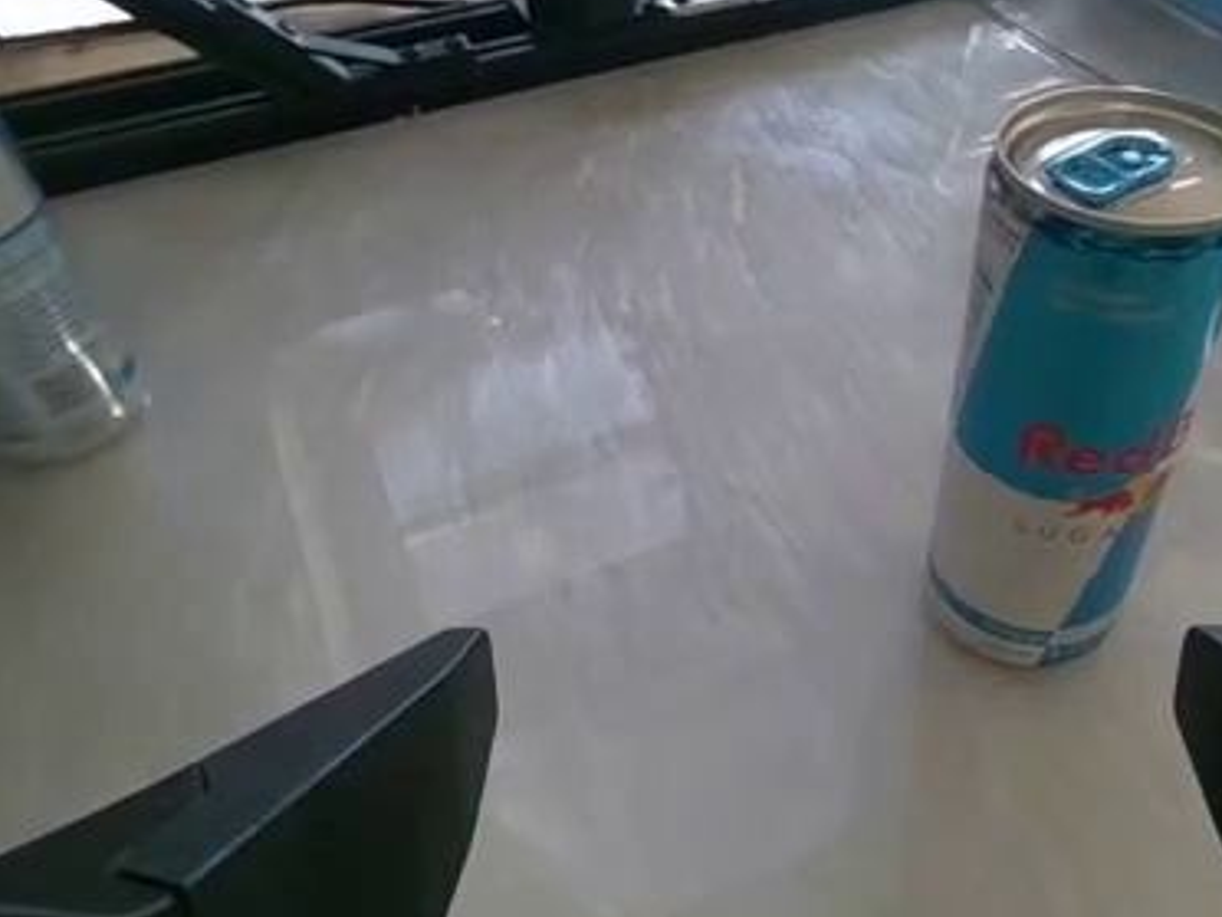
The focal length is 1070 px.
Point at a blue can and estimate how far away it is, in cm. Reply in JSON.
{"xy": [1134, 175], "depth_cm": 19.6}
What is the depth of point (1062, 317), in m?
0.200
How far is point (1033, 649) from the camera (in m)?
0.270
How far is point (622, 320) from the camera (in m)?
0.390
